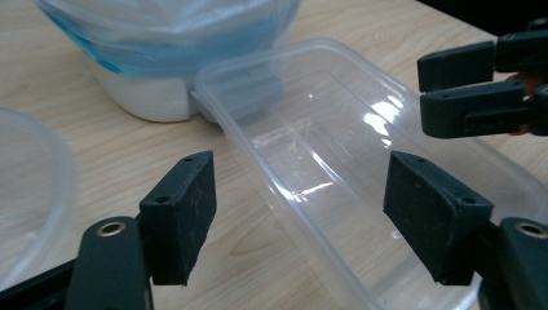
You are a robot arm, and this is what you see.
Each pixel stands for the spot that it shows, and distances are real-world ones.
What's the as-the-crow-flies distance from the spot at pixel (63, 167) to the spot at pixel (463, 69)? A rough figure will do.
approx. 26 centimetres
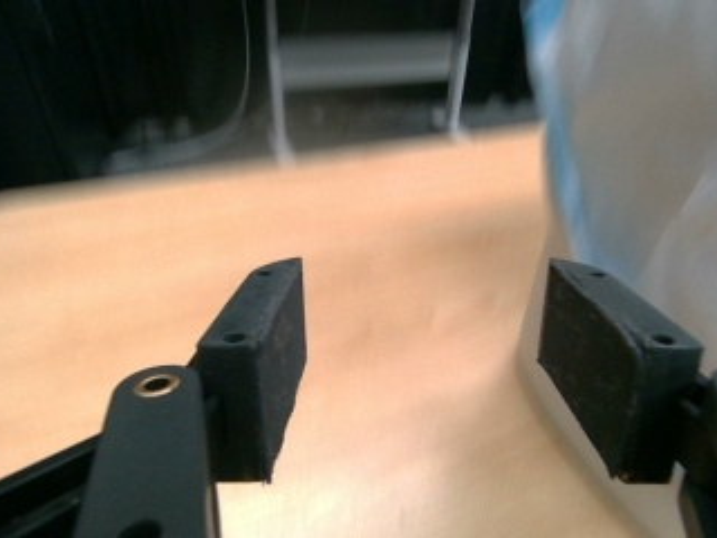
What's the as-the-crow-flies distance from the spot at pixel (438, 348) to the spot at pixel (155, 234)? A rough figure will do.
approx. 23 centimetres
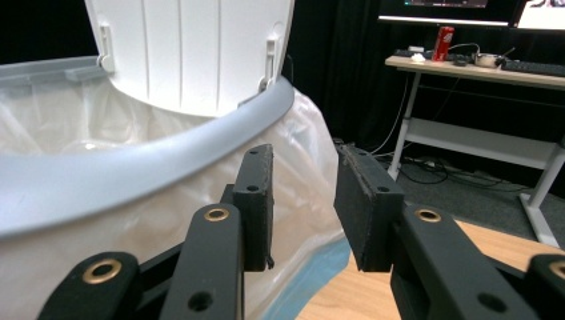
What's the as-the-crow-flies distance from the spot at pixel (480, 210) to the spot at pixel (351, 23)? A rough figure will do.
approx. 137 centimetres
